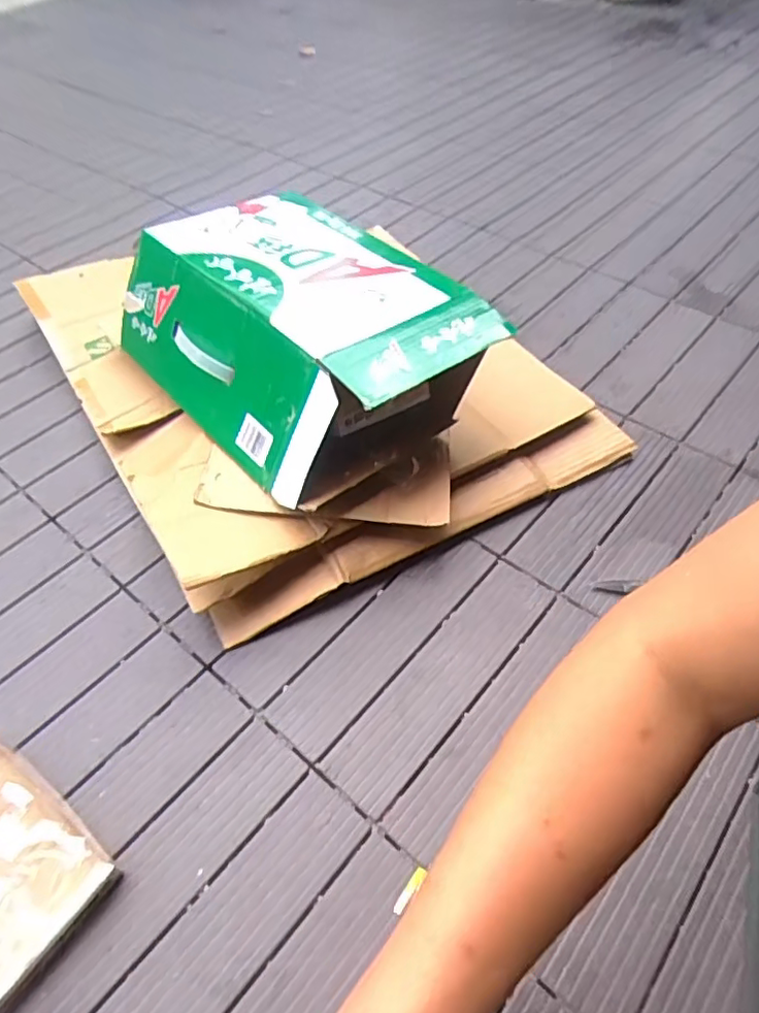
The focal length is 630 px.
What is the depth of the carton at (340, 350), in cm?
72.3
